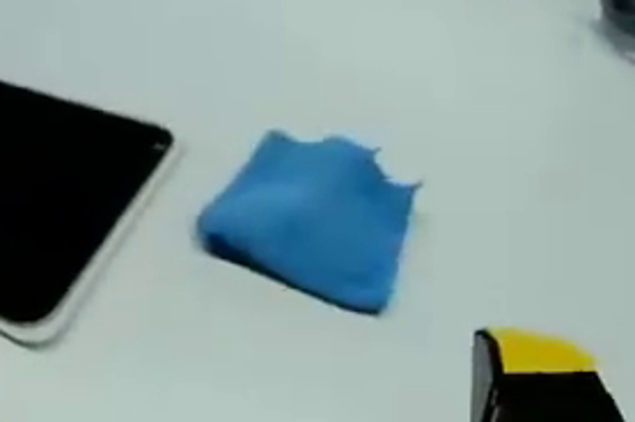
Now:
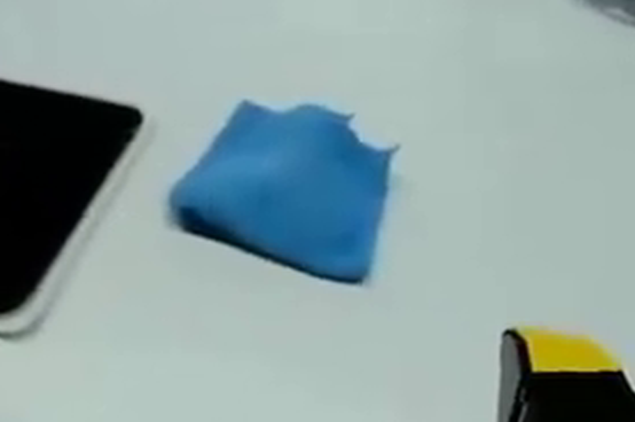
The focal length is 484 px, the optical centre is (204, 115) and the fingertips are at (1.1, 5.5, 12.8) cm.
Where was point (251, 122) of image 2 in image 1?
[279, 151]
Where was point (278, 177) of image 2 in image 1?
[304, 208]
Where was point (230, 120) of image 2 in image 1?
[258, 148]
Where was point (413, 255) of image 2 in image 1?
[431, 289]
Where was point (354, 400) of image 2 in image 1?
out of view
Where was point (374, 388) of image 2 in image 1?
[384, 417]
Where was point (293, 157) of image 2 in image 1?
[319, 189]
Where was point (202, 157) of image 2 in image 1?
[231, 183]
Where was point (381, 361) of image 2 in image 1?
[393, 391]
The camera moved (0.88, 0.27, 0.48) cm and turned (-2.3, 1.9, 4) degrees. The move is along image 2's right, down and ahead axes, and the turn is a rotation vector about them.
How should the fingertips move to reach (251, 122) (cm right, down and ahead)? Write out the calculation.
Match in image 1: (279, 151)
Lens distortion: too large to triangulate
Depth ≈ 27.9 cm
Right of the camera = (x - centre x) * depth / focal length = (251 - 204) * 27.9 / 484 = 2.7 cm
Down from the camera = (y - centre y) * depth / focal length = (122 - 115) * 27.9 / 484 = 0.4 cm
From the fingertips = (right, down, depth) - fingertips = (2.7, 0.4, 27.9) - (1.1, 5.5, 12.8) = (1.6, -5.1, 15.1) cm
Between the fingers? no
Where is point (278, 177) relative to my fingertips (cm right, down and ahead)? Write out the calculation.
Match in image 1: (304, 208)
Lens distortion: too large to triangulate
Depth ≈ 23.3 cm
Right of the camera = (x - centre x) * depth / focal length = (278 - 204) * 23.3 / 484 = 3.6 cm
Down from the camera = (y - centre y) * depth / focal length = (177 - 115) * 23.3 / 484 = 3.0 cm
From the fingertips = (right, down, depth) - fingertips = (3.6, 3.0, 23.3) - (1.1, 5.5, 12.8) = (2.5, -2.5, 10.5) cm
Between the fingers? no
